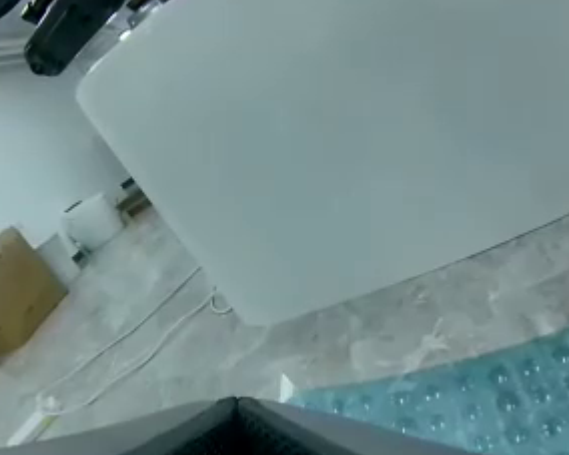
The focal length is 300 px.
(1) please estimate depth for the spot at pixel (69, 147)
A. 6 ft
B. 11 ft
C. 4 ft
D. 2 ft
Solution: B. 11 ft
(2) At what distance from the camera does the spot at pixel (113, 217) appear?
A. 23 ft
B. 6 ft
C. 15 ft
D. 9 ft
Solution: D. 9 ft
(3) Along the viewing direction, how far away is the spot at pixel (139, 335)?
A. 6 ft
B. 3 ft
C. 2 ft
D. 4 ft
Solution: B. 3 ft
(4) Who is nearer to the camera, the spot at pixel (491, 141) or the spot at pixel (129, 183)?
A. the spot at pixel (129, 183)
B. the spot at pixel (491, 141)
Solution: B. the spot at pixel (491, 141)
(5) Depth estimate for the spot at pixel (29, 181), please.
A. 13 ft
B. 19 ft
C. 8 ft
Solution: C. 8 ft
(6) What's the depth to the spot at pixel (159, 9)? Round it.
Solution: 1 ft.
